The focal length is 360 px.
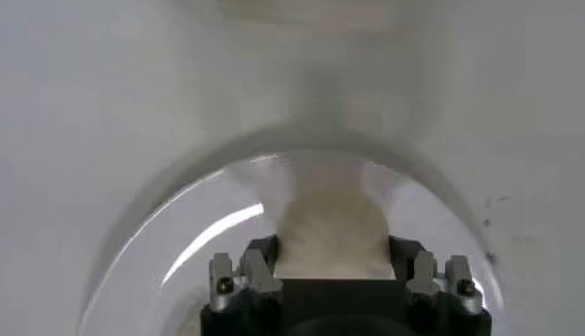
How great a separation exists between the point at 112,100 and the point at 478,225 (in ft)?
1.112

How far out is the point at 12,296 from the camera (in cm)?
29.7

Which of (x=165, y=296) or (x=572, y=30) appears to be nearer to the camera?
(x=165, y=296)

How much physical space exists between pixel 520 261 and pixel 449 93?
17.2 cm

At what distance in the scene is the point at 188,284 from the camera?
0.993ft

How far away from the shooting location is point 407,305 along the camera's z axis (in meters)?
0.149

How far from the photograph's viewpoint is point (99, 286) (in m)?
0.291

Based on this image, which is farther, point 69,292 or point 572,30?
point 572,30

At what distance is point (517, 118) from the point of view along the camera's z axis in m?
0.332

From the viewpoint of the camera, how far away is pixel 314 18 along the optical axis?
0.317 meters

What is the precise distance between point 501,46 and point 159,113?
319 millimetres

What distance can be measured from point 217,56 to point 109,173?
131mm

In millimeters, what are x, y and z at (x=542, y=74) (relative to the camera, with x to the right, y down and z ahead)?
(243, -91, 334)

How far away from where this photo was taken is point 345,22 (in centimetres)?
31.9

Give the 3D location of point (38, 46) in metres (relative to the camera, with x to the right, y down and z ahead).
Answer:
(-0.205, -0.099, 0.303)

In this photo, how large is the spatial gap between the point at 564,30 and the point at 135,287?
456mm

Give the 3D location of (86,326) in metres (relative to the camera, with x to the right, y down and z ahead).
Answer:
(-0.159, 0.122, 0.292)

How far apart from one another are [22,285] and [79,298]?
0.141ft

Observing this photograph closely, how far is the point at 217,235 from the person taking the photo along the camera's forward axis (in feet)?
0.995

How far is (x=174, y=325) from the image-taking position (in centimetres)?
30.1
